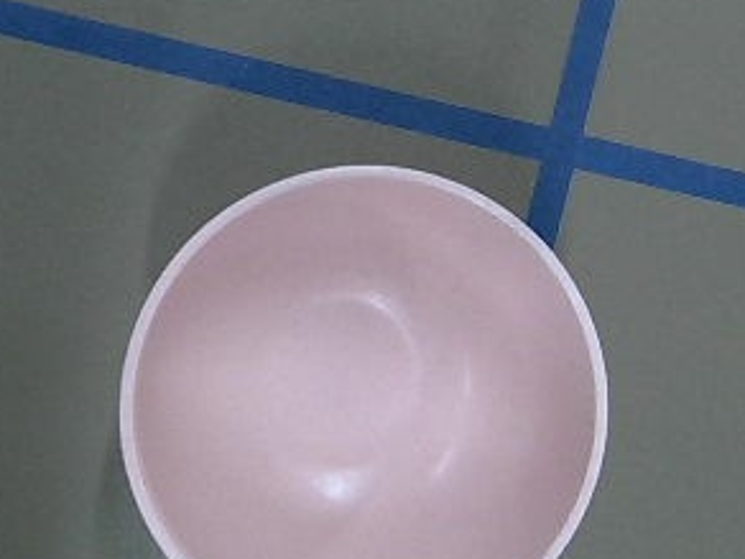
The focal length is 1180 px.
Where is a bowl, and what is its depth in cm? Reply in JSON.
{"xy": [366, 376], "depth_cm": 34.8}
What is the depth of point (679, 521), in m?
0.363
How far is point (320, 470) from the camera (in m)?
0.345
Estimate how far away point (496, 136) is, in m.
0.354
